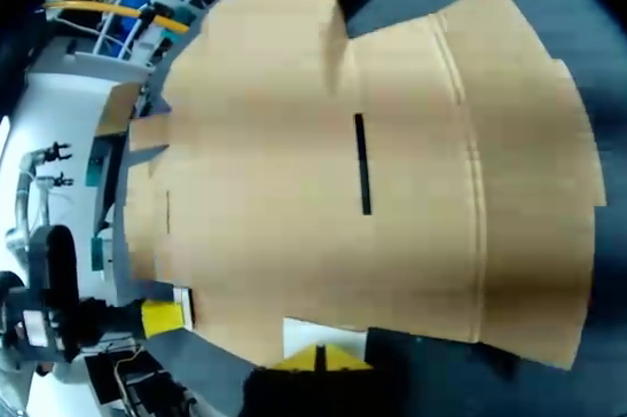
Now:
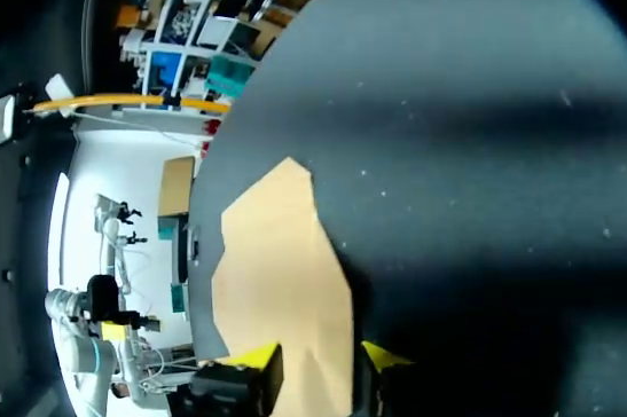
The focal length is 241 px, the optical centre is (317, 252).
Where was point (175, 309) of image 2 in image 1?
[95, 267]
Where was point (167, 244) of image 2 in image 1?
[92, 192]
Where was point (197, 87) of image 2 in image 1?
[153, 35]
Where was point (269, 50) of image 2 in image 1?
out of view
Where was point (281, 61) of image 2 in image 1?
out of view
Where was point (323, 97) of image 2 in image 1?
out of view
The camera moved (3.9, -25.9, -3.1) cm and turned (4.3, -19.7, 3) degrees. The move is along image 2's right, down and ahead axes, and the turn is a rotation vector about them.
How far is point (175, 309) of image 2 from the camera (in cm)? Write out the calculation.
Same point in image 1: (95, 267)
Lens distortion: too large to triangulate
Depth ≈ 237.7 cm
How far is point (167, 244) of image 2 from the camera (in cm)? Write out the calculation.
Same point in image 1: (92, 192)
Lens distortion: too large to triangulate
Depth ≈ 265.0 cm
